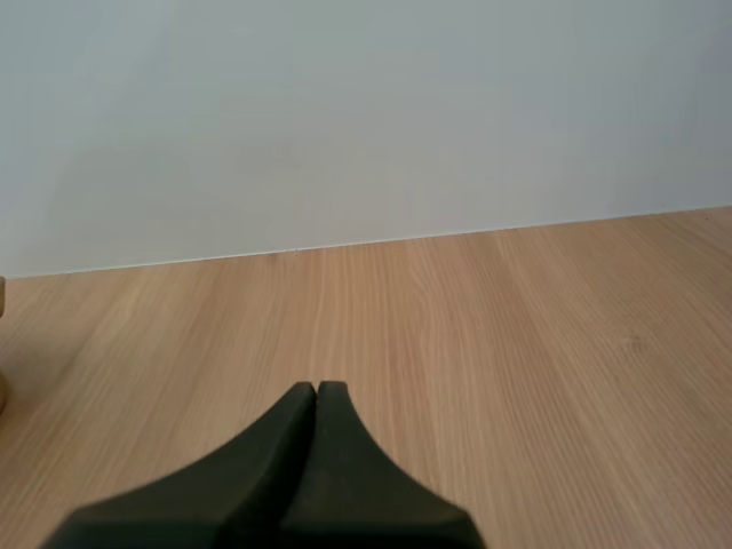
Seen from the camera, point (690, 405) lies at a depth of 25.0 cm.
Along the camera's viewing axis, point (642, 476) is 22.0 cm out.
Point (415, 64) appears at a camera distance of 34.3 cm.
Point (405, 423) lies at roughly 26.1 cm from the camera.
